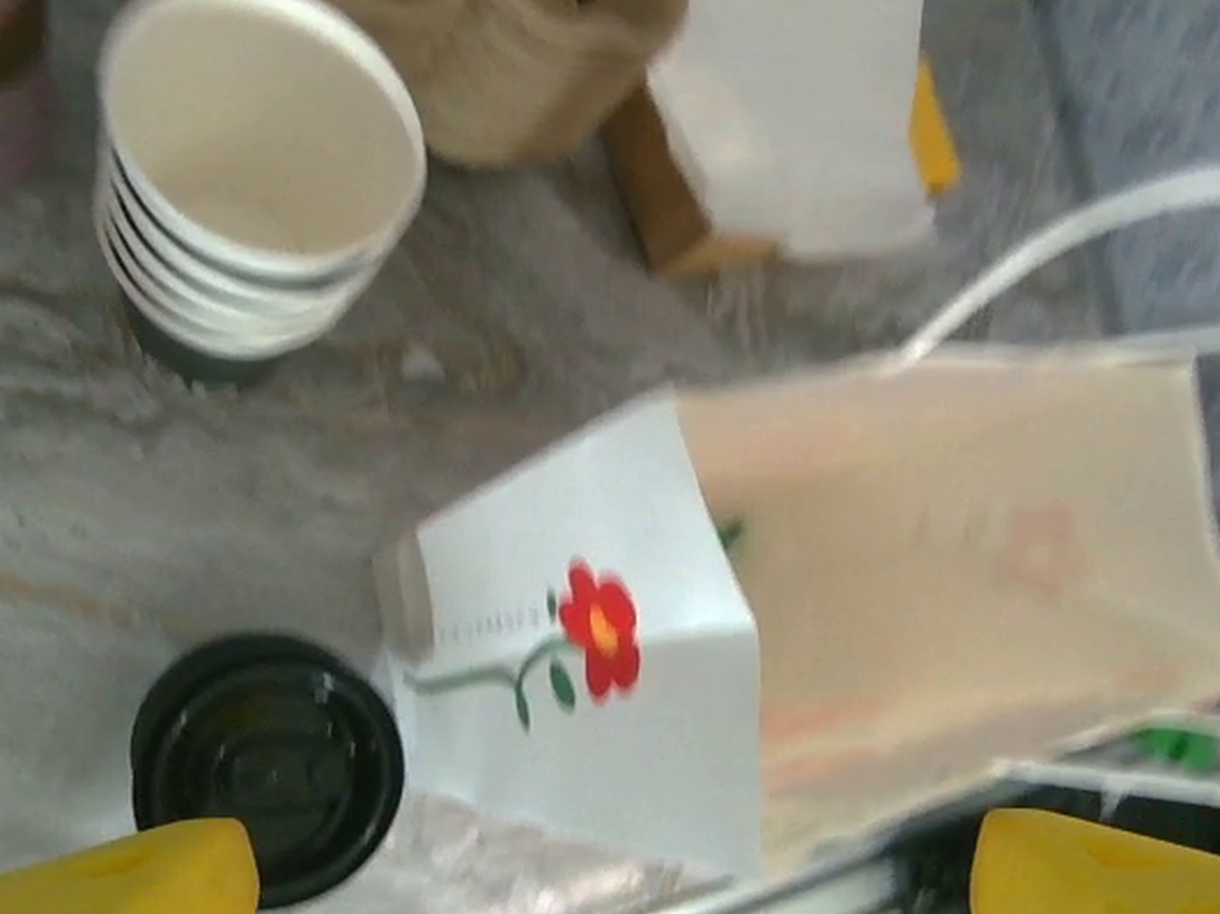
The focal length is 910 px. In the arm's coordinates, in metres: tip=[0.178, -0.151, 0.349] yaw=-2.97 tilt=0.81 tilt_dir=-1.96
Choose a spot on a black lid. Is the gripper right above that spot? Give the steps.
Black lid: at (260, 731)
Spot straight below the gripper: (250, 763)
Gap right in the image: about 0.003 m
Gap up in the image: about 0.012 m
Image right, in the arm's axes = (cos(yaw), sin(yaw)) = (cos(-2.97), sin(-2.97)) = (-0.985, -0.171)
Image up, in the arm's axes = (-sin(yaw), cos(yaw)) = (0.171, -0.985)
Move = gap right * image right + gap up * image up = 0.003 * (-0.985, -0.171) + 0.012 * (0.171, -0.985) = (-0.001, -0.012) m
New position = tip + move = (0.178, -0.151) + (-0.001, -0.012) = (0.177, -0.163) m
Length of the move = sqrt((-0.001)^2 + (-0.012)^2) = 0.012 m
Lined up (within 0.02 m)? 0.012 < 0.02, so yes
